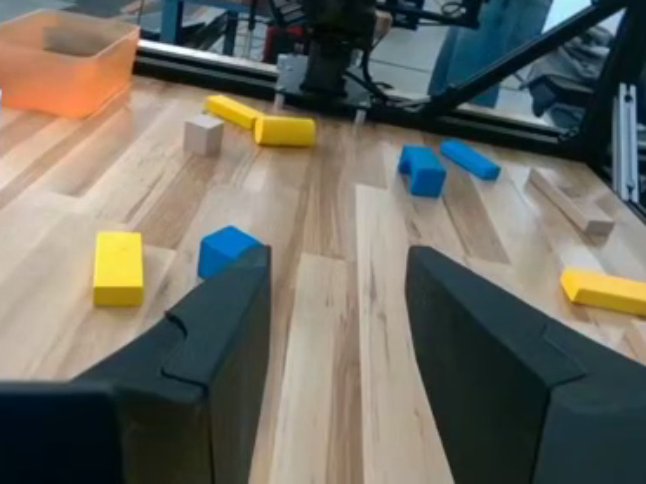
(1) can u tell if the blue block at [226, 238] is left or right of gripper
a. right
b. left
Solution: b
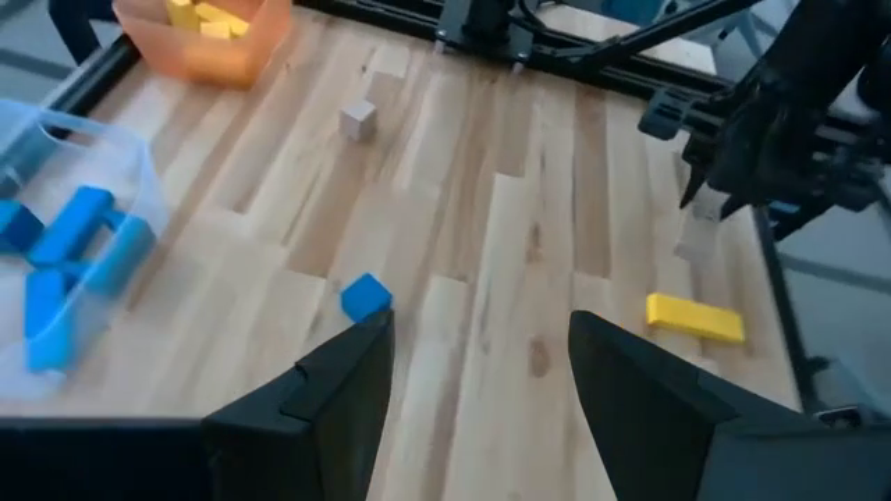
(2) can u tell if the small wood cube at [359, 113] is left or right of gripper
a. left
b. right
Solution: a
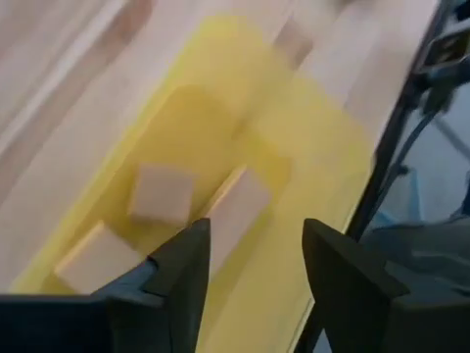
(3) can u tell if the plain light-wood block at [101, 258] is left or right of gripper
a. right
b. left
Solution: b
